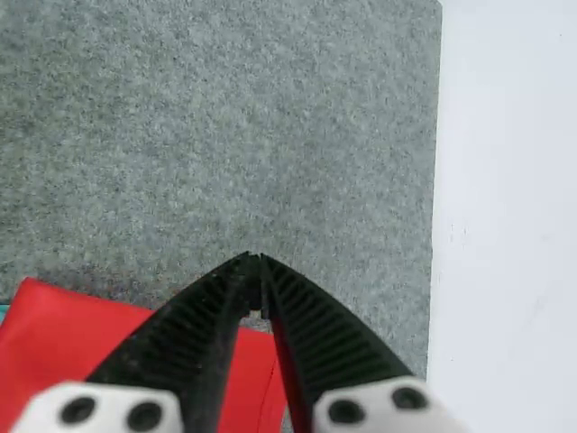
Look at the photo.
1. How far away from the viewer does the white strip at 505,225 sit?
42.8 cm
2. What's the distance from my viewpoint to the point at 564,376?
37.0 cm
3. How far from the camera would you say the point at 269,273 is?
12.4 cm
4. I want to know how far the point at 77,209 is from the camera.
25.0 cm
